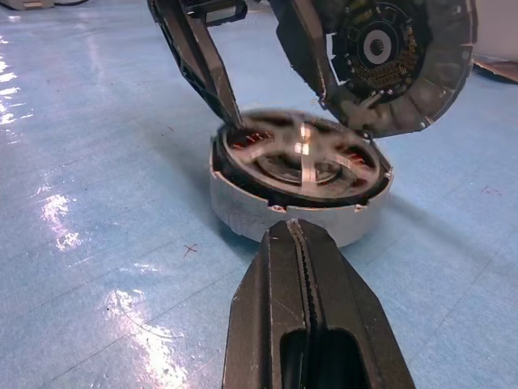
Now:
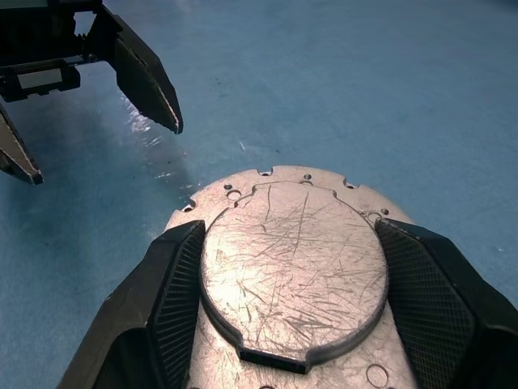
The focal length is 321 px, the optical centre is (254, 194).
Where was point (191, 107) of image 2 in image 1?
[165, 104]
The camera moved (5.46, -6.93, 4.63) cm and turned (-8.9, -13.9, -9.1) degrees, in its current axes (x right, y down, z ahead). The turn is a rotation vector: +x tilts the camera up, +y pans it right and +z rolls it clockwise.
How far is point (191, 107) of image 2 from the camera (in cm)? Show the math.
In image 1: (165, 104)
Lens distortion: small
Without the rotation = (165, 104) rotated by (8.9, 13.9, 9.1) degrees = (262, 44)
Disparity in x = 262 − 191 = 71 px
Pixels from centre = 262 − 254 = 8 px
Depth = (focal length × move right − pixels from centre × move ahead) ÷ disparity = (321 × 5.46 − 8 × 4.63) ÷ 71 = (1752.66 − 37.04) ÷ 71 = 1715.62 ÷ 71 = 24.2 cm
